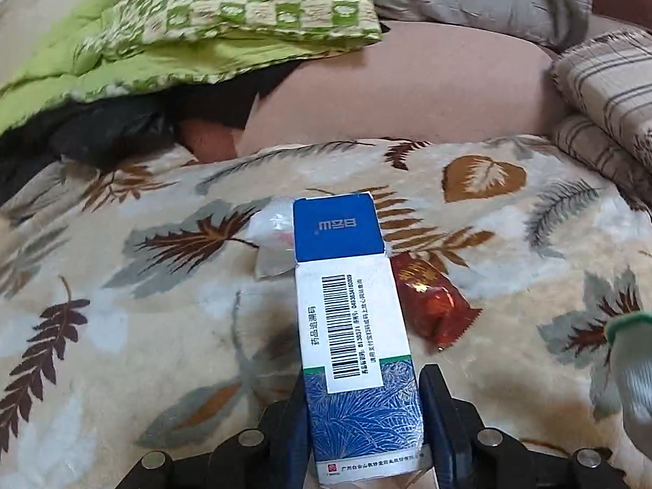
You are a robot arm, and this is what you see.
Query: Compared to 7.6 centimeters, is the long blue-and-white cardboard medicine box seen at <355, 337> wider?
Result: nope
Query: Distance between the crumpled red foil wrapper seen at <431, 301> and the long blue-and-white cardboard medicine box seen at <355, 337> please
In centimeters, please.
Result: 10.4
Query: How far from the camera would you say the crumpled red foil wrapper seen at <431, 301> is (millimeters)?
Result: 200
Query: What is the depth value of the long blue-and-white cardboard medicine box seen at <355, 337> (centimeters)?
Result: 10.5
